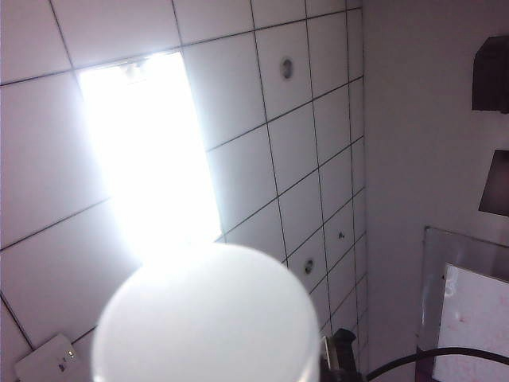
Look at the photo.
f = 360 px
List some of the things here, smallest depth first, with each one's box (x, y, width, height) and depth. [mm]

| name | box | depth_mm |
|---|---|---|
| white ceiling device | [14, 334, 67, 48] | 1658 |
| bright ceiling light panel | [79, 53, 141, 208] | 1787 |
| whiteboard | [433, 264, 76, 118] | 3154 |

